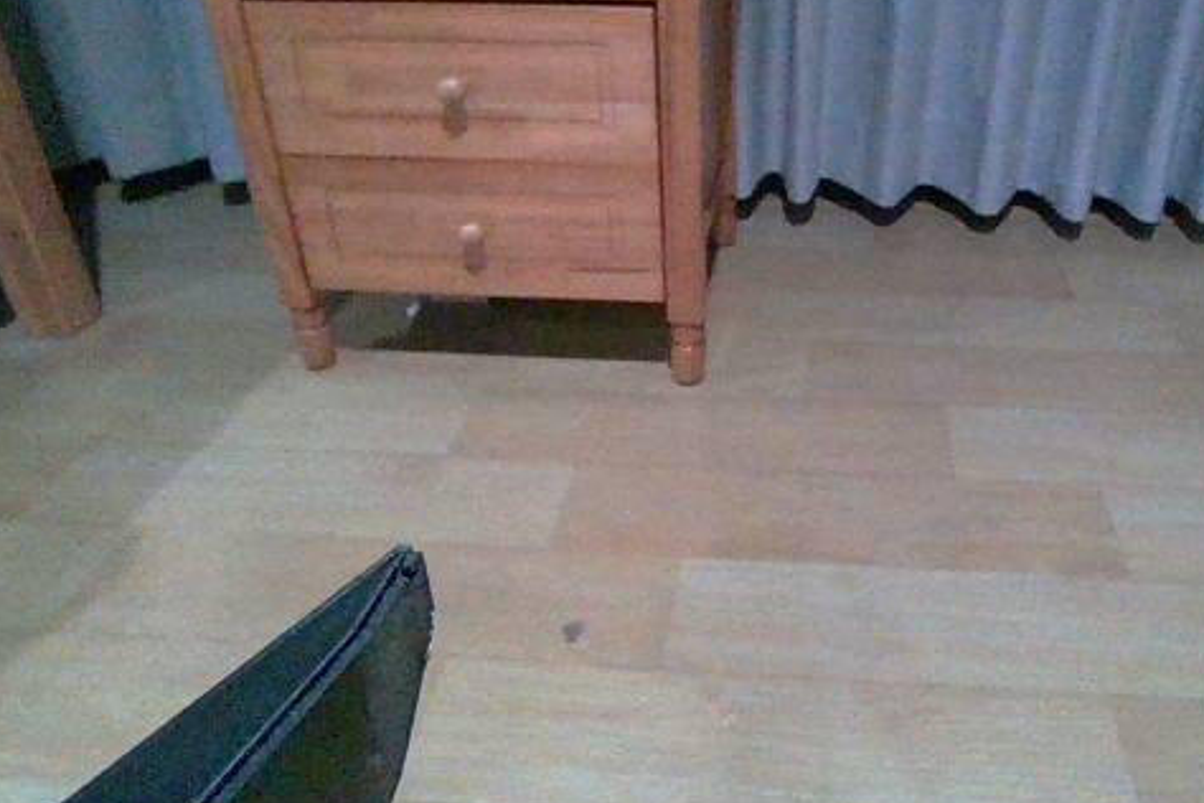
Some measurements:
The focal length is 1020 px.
- the drawer @ (364, 80) width: 137 mm
- the drawer @ (364, 80) depth value: 906 mm
- the drawer @ (364, 80) tip-to-tip length: 360 mm
